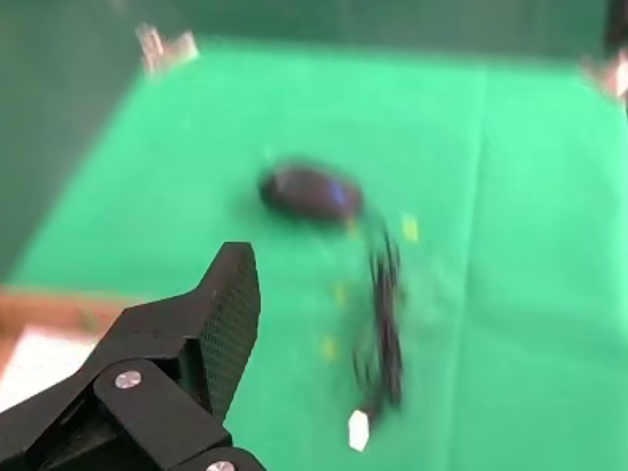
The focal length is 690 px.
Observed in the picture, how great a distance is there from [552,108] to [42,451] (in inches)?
25.53

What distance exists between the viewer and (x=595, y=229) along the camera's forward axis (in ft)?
1.903

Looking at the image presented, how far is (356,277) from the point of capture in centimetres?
59.0

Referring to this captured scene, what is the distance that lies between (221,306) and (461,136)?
0.562m

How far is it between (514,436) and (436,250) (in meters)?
0.173

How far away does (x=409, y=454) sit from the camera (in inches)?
19.60

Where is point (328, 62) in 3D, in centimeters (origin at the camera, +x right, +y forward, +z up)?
(1.8, 75.3, 18.7)

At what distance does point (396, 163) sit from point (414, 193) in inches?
1.59

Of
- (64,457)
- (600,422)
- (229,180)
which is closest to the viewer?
(64,457)

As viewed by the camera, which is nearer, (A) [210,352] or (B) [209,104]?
(A) [210,352]

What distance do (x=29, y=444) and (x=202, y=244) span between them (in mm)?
537

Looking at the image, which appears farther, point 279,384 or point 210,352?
point 279,384

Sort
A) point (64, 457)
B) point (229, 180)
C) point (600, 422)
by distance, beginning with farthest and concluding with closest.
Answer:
point (229, 180), point (600, 422), point (64, 457)

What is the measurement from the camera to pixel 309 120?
706 mm

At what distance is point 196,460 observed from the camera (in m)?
0.093

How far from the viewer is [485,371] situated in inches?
20.63

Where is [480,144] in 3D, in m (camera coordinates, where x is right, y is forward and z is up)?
(0.163, 0.655, 0.089)

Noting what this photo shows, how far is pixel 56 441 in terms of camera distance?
0.108m

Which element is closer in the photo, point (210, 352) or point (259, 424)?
point (210, 352)

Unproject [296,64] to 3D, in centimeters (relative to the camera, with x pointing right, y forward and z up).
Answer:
(-1.6, 75.7, 18.5)

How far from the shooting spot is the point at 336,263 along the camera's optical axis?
0.602 meters

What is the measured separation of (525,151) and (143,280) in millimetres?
364

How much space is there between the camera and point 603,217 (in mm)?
586
